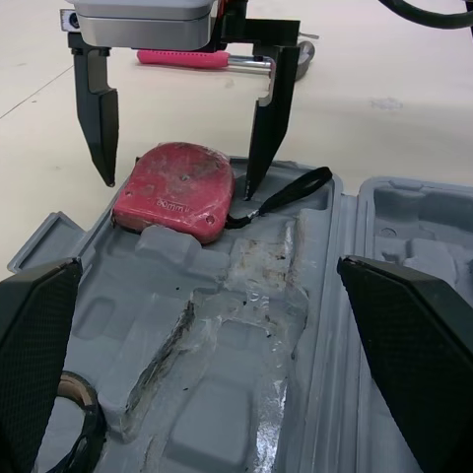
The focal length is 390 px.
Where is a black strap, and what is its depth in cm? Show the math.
Position in the image: (286, 189)
Opposite edges: (226, 228), (330, 171)
Size in pixels = sqrt((330 - 226)**2 + (228 - 171)**2) = 119 px
Real size ~ 6.5 cm
Distance from the camera = focal length * real size / size in pixels = 390 * 6.5 / 119 = 21.3 cm
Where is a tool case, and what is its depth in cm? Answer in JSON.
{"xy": [212, 414], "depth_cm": 13.9}
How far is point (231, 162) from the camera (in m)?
0.23
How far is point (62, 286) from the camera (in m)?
0.09
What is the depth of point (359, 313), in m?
0.09
